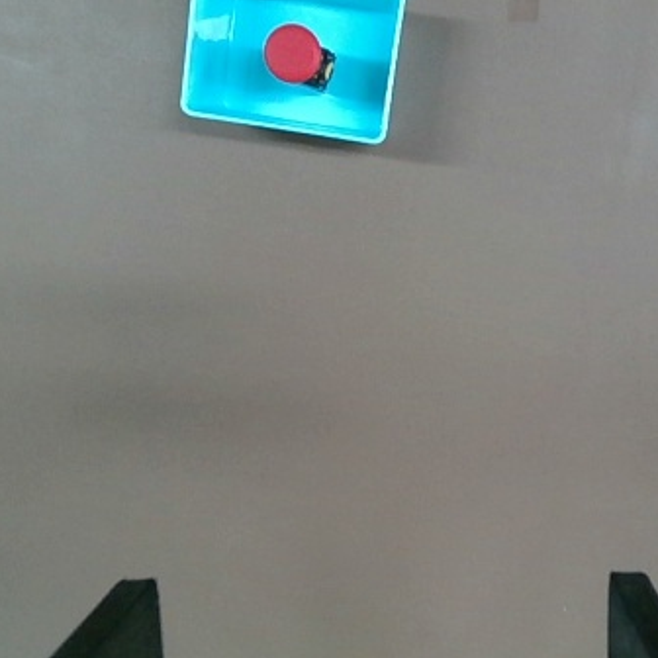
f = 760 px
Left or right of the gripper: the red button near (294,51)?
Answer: left
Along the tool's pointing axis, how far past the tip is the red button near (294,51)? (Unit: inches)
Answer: 14.3 in
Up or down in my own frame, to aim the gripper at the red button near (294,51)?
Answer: up
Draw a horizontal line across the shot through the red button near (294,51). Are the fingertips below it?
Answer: yes
